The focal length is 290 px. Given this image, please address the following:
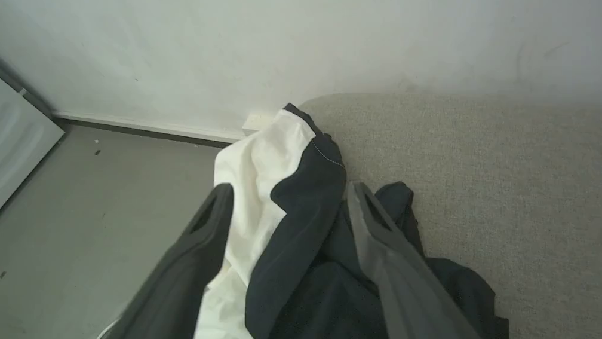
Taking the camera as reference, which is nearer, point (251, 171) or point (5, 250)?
point (251, 171)

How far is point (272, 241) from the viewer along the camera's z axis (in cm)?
26.7

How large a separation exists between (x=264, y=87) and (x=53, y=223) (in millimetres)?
884

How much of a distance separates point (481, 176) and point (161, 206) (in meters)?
0.856

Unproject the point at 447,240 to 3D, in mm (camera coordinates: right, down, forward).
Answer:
(137, 67, 279)

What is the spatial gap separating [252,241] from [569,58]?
1.445 ft

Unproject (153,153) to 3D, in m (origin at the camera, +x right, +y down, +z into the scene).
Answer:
(-0.533, -0.058, 1.056)

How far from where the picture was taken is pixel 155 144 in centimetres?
108.3

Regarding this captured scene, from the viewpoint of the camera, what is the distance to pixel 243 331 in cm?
24.5

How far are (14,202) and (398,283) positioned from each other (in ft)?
4.908

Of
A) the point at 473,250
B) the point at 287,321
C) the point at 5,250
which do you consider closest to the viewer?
the point at 287,321

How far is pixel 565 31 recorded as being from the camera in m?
0.324

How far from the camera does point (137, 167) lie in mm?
1033

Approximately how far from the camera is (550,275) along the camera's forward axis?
0.239m

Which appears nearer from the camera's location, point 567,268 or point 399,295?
point 399,295

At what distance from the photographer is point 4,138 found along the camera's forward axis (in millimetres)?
968

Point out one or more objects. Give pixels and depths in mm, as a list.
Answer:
- shirt [304, 210]: 265 mm
- floor [71, 227]: 930 mm

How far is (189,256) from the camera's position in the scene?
73mm
